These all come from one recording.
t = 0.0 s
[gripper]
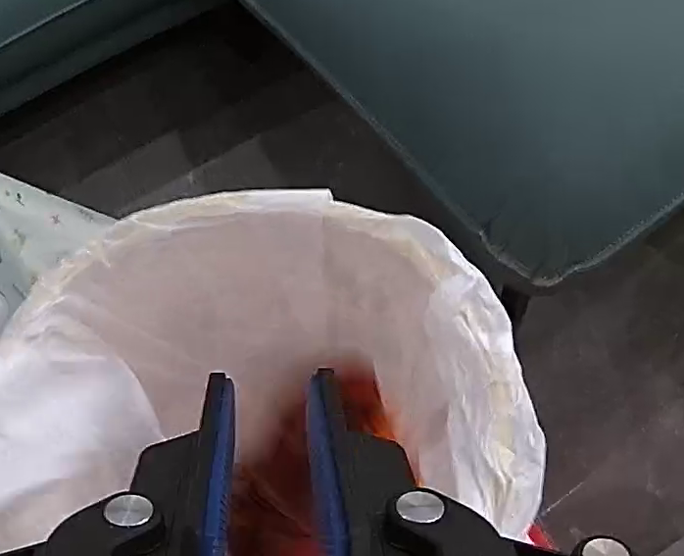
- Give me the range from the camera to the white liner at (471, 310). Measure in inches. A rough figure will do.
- 10 inches
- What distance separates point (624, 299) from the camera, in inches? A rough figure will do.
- 31 inches
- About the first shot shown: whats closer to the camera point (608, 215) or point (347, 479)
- point (347, 479)
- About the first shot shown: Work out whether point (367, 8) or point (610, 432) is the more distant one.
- point (610, 432)
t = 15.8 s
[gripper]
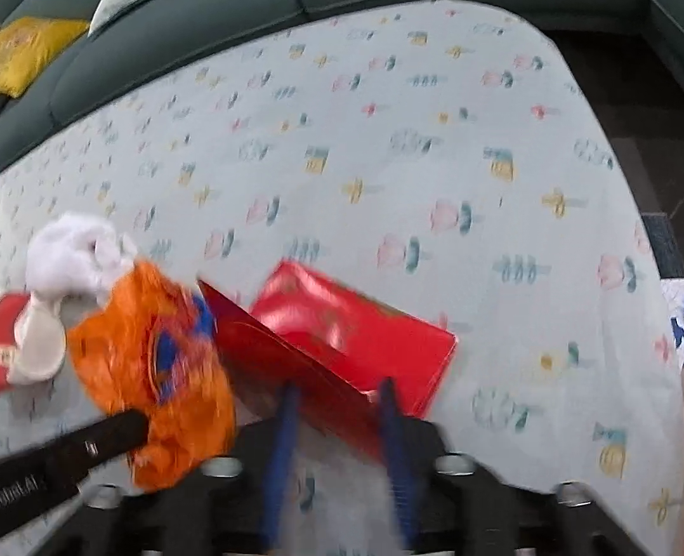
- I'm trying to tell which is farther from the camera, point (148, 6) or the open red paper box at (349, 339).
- point (148, 6)
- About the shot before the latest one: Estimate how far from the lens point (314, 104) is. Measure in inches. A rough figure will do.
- 41 inches
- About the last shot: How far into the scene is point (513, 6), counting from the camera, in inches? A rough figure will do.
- 22 inches
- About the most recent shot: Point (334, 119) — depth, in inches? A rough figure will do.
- 9 inches
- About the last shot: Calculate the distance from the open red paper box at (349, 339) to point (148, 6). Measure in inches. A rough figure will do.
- 38 inches
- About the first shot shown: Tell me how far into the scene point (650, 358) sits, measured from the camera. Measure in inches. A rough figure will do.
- 29 inches
